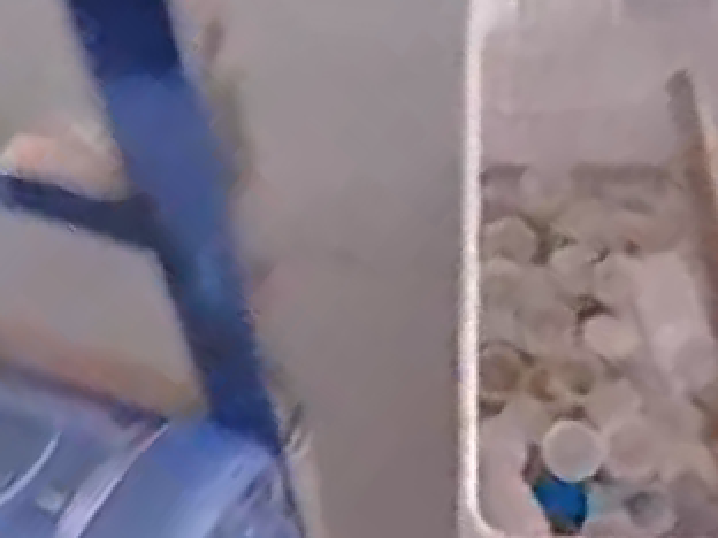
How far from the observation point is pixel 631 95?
4.551ft

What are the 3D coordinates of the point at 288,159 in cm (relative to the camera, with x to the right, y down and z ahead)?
(-7.6, -11.9, 147.1)

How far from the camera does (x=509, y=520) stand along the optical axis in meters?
1.315

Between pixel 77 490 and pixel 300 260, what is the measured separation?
0.881 m

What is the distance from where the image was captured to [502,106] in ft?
4.732

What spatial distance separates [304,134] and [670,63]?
0.392 metres

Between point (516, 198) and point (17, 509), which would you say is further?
point (516, 198)

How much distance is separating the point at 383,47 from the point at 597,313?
0.360m

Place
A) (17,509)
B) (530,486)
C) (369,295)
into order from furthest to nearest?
1. (369,295)
2. (530,486)
3. (17,509)

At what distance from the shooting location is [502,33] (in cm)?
135.2

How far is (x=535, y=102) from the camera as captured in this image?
1429 mm

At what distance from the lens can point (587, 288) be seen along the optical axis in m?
1.434

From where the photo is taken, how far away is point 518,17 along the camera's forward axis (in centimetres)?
134.2

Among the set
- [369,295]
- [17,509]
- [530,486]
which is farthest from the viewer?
[369,295]

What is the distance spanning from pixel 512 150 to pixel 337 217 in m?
0.206

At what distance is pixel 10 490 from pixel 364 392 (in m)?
0.899

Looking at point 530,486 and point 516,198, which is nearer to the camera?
point 530,486

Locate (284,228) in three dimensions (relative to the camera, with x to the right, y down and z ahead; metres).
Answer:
(-0.081, -0.044, 1.481)

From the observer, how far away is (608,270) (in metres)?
1.445

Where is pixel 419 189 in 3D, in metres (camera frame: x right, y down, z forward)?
(0.067, -0.086, 1.465)

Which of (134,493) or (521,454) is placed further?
(521,454)

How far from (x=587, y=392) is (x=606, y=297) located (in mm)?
110

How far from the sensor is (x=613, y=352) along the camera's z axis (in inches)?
55.28
